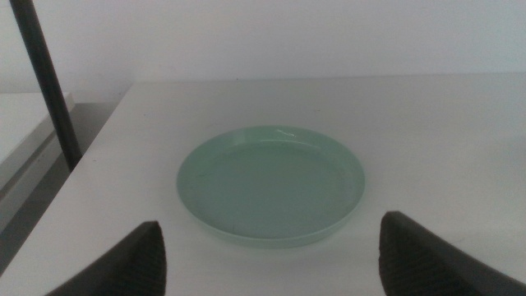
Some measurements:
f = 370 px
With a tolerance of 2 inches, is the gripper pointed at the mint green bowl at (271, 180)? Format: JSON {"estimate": false}
